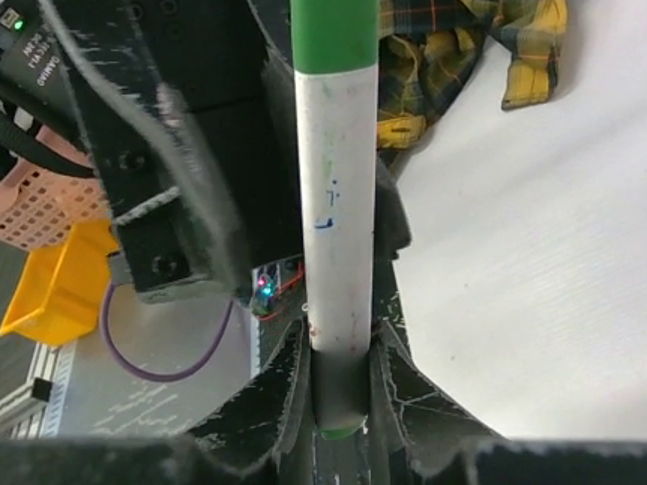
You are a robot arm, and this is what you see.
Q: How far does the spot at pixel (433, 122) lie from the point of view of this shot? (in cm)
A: 56.6 centimetres or so.
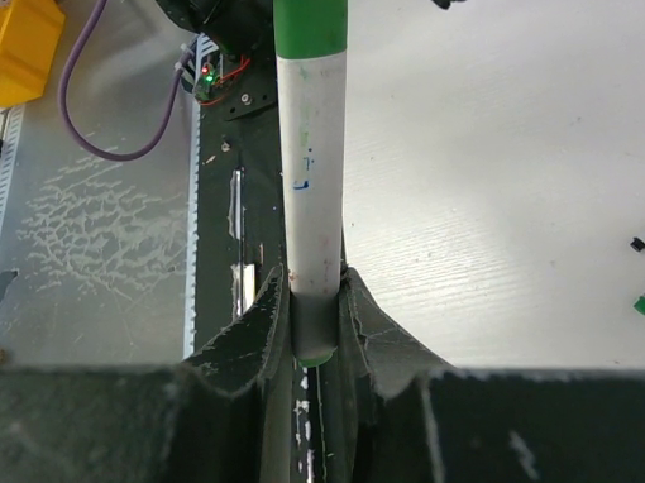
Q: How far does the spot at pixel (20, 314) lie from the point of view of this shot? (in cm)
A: 58.9 centimetres or so.
